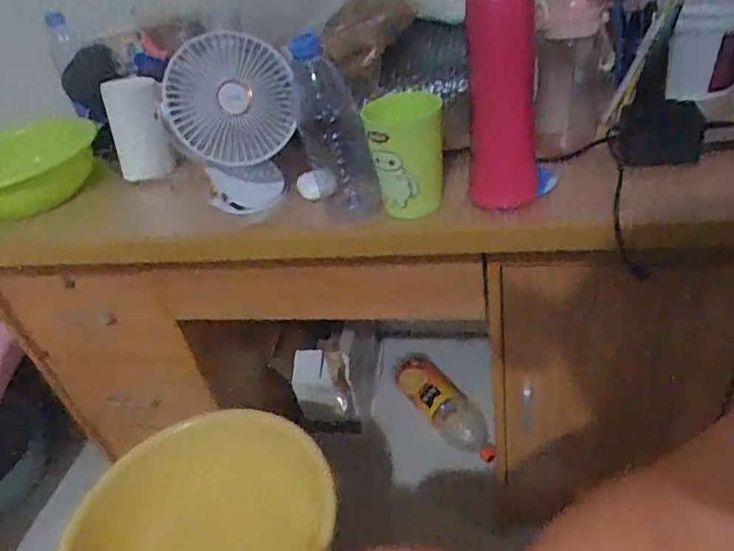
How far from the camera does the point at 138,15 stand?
102.0 centimetres

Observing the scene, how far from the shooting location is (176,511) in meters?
0.89

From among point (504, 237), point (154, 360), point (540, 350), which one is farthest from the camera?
point (154, 360)

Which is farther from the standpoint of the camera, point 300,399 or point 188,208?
point 300,399

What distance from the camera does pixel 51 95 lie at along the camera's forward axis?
2.790 feet

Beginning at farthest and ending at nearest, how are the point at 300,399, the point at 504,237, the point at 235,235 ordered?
the point at 300,399 → the point at 235,235 → the point at 504,237

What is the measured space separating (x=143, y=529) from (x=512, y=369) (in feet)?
2.02

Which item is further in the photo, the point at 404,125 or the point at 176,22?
the point at 176,22

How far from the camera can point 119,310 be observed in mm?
901

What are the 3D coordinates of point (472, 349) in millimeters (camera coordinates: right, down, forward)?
(261, 182, 1379)

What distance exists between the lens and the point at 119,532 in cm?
85.6

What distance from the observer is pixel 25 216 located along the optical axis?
80.5 cm

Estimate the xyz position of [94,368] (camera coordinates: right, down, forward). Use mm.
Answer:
(-476, 162, 979)

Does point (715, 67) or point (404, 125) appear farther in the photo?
point (715, 67)

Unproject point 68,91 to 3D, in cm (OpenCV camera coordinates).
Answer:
(-45.7, -28.2, 85.8)

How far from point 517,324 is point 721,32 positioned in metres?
0.52

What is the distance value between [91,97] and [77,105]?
0.096 feet

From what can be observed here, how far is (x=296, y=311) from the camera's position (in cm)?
78.5

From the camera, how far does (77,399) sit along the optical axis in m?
1.02

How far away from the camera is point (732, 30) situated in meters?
0.81

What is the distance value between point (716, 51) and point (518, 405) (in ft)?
1.96

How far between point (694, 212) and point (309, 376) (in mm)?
818

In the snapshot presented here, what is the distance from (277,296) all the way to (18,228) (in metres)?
0.39
